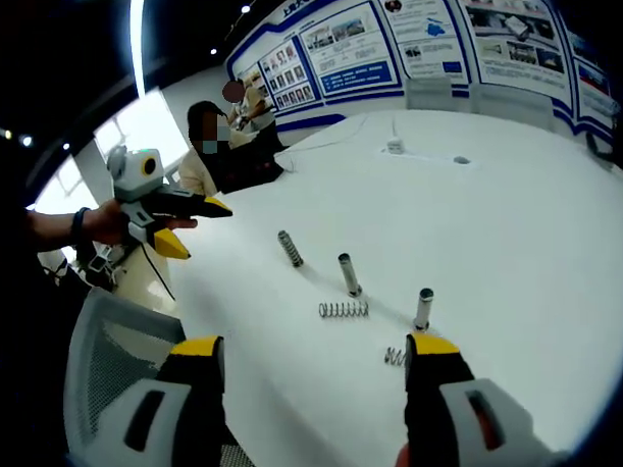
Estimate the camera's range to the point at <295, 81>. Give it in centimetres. 262.3
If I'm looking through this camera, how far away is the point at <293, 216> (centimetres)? 40.6
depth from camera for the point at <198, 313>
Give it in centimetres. 28.6
